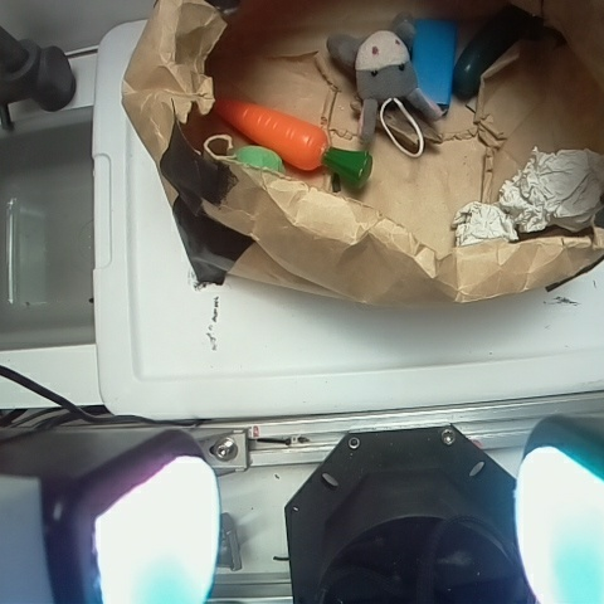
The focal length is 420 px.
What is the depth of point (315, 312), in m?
0.286
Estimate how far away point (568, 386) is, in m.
0.284
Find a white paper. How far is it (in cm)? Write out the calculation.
Position in the image: (482, 224)
Endpoints: (453, 225), (511, 219)
Apparent size = sqrt((511 - 453)^2 + (225 - 219)^2) = 58 px
Actual size ≈ 3.8 cm
Depth = focal length * actual size / apparent size = 420 * 3.8 / 58 = 27.5 cm
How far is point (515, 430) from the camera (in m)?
0.283
